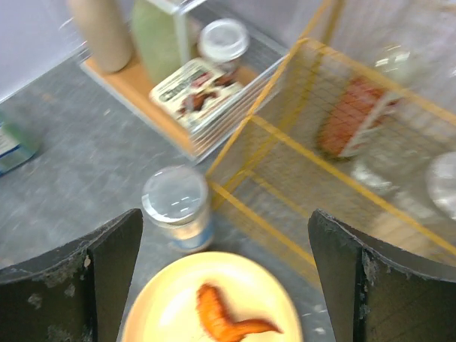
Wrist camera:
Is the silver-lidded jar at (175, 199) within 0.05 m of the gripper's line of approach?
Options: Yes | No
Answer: No
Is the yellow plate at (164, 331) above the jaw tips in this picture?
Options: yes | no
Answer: no
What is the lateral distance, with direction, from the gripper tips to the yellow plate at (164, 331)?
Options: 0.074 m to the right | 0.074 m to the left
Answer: 0.074 m to the left
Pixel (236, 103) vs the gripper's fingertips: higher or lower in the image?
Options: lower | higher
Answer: higher
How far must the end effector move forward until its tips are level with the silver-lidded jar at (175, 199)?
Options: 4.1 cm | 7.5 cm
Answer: 7.5 cm
